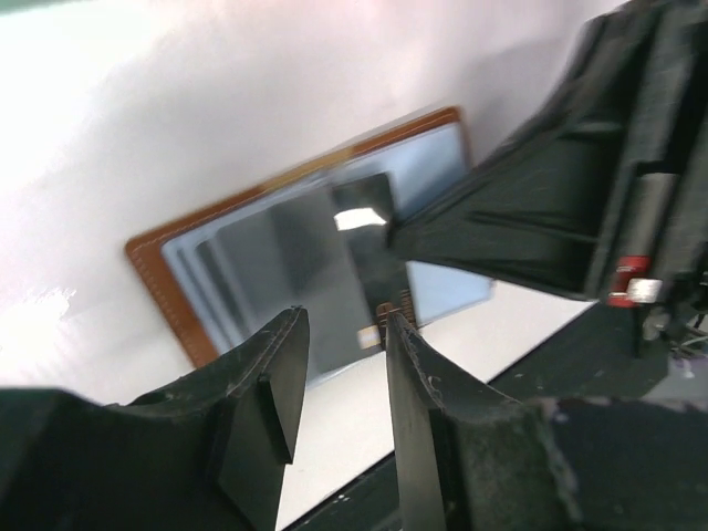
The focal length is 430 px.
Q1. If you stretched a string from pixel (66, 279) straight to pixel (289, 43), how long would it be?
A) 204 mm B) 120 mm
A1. B

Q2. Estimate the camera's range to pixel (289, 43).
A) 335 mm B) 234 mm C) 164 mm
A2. C

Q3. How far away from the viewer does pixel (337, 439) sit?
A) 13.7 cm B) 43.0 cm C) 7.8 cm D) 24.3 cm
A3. D

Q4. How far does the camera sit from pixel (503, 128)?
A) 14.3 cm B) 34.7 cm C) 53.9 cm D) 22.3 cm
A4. D

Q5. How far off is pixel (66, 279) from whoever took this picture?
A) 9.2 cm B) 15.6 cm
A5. B

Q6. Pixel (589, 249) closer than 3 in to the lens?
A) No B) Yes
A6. A

